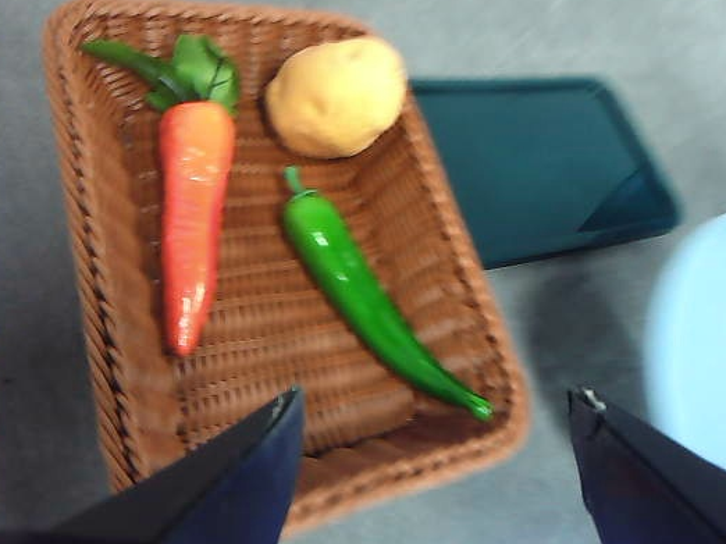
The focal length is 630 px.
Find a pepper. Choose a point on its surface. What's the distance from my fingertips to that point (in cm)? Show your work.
Where the fingertips would meet: at (444, 432), depth ≈ 12.3 cm
Pepper: at (315, 227), depth ≈ 34.8 cm
Forward = object depth - fingertip depth = 34.8 - 12.3 = 22.5 cm
Right of the fingertips ≈ -6.9 cm
Down from the fingertips ≈ -5.9 cm
Total distance = sqrt(forward^2 + right^2 + down^2) = sqrt(22.5^2 + (-6.9)^2 + (-5.9)^2) = 24.3 cm
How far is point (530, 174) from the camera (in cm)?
49.2
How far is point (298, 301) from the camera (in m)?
0.361
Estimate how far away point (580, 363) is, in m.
0.431
